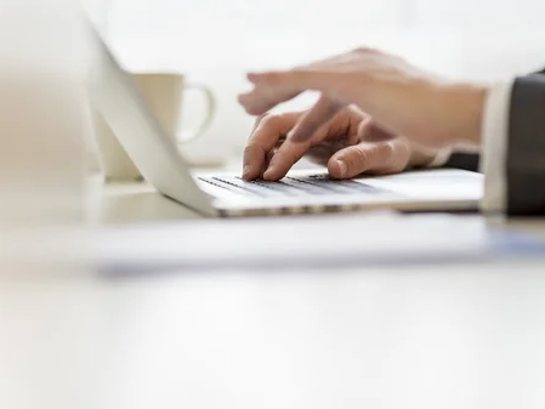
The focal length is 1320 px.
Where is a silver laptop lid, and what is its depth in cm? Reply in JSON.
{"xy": [141, 131], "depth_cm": 100.7}
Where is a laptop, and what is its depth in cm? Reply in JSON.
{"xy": [259, 196], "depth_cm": 101.5}
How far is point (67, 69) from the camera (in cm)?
71.0
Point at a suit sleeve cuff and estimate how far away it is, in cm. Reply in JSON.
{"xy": [495, 146], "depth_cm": 98.2}
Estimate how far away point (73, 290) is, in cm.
72.0
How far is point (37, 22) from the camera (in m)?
0.690
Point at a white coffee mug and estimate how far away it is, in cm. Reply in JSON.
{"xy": [165, 113], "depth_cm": 132.4}
